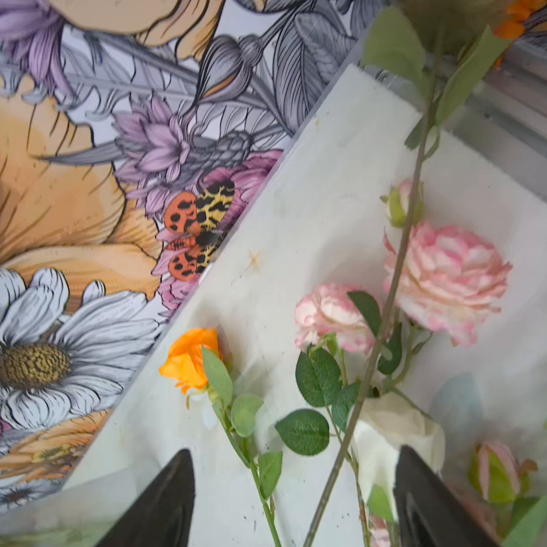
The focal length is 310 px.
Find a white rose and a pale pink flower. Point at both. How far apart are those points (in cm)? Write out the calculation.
White rose: at (392, 424), depth: about 16.2 cm
Pale pink flower: at (456, 270), depth: about 16.7 cm
Gap across the image: about 8.4 cm
Depth gap = 16.7 - 16.2 = 0.5 cm
Distance = sqrt(gap across the image^2 + depth gap^2) = sqrt(8.4^2 + 0.5^2) = 8.4 cm
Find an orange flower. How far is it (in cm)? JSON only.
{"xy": [183, 367], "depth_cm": 33.3}
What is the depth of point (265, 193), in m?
0.35
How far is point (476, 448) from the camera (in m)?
0.20
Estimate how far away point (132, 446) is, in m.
0.47
